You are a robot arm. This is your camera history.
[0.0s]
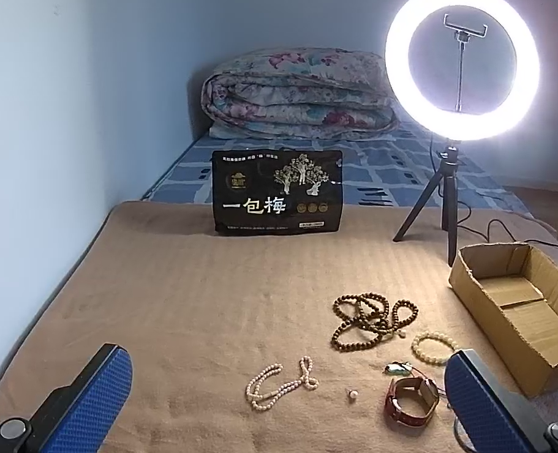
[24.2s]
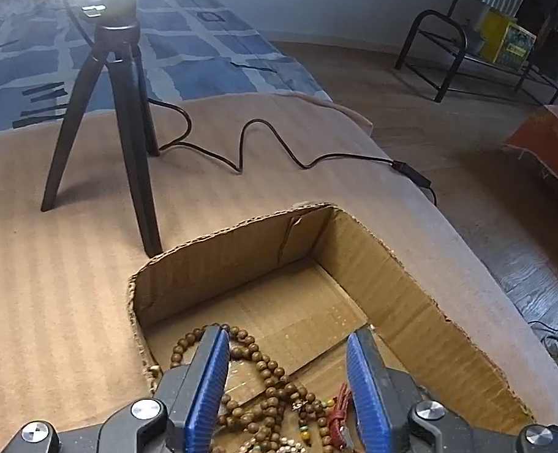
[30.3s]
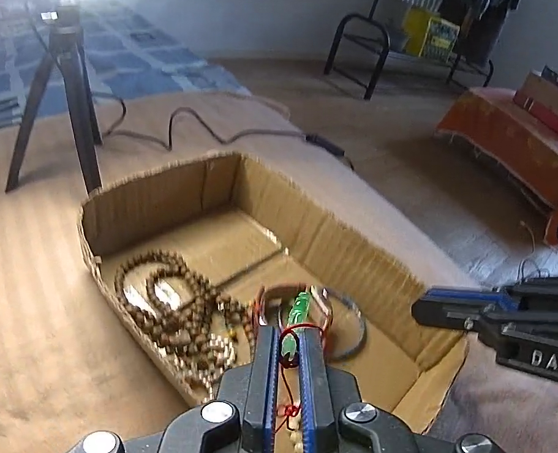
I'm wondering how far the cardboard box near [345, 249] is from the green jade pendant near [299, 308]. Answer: 6.2 centimetres.
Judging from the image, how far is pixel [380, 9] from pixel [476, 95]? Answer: 75.5 centimetres.
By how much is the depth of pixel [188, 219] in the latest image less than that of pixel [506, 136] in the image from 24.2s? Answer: 123.5 centimetres.
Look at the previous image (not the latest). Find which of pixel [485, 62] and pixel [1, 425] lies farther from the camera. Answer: Pixel [485, 62].
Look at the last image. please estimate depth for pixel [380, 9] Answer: 173.1 centimetres.
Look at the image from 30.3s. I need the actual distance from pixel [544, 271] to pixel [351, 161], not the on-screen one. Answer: 78.0 centimetres.
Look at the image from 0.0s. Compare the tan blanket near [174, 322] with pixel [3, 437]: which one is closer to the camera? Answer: Pixel [3, 437].
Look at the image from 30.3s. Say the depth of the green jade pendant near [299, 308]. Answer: 28.4 centimetres.
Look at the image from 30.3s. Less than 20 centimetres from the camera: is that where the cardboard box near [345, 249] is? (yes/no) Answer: No.
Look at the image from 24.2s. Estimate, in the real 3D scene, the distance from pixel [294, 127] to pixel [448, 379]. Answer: 34.5 centimetres.
